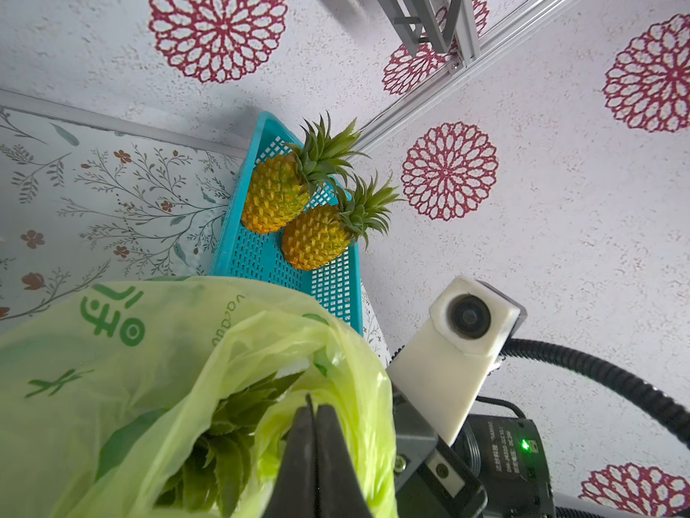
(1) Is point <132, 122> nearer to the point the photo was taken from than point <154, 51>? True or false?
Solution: false
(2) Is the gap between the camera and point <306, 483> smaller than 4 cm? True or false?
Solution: false
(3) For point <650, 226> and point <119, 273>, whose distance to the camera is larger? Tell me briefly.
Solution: Point <650, 226>.
